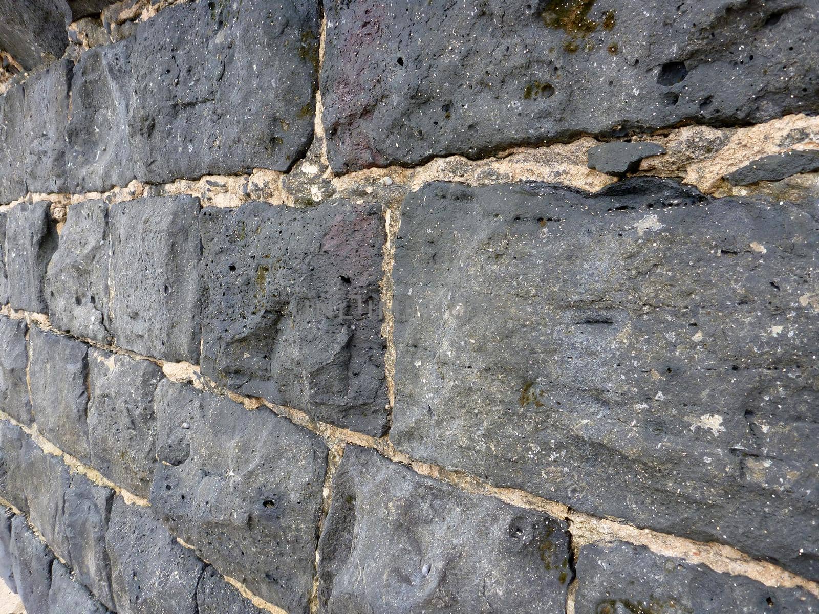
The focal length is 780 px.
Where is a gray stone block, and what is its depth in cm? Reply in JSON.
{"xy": [298, 308], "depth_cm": 105.1}
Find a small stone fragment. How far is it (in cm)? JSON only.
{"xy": [622, 156], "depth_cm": 76.1}
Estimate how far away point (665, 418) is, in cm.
74.4
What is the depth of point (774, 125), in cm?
69.4
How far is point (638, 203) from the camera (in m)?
0.756
